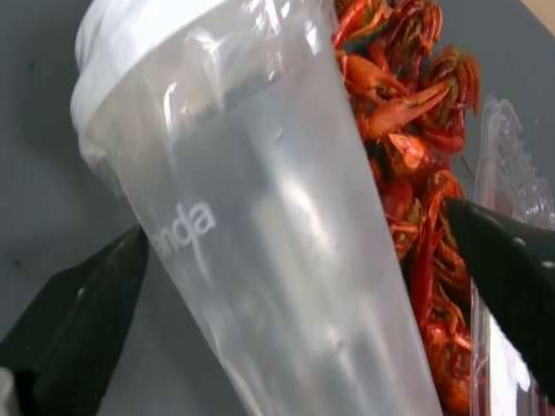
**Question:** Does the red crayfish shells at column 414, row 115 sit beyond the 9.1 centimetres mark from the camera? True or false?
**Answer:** true

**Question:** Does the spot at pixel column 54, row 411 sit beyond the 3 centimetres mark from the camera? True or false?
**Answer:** true

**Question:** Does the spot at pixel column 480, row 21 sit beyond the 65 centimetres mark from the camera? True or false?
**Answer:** false

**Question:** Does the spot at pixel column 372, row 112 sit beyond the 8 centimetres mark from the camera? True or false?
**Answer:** true

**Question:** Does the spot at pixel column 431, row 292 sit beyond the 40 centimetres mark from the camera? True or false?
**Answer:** false

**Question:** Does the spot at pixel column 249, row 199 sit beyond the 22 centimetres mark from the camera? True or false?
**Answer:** false

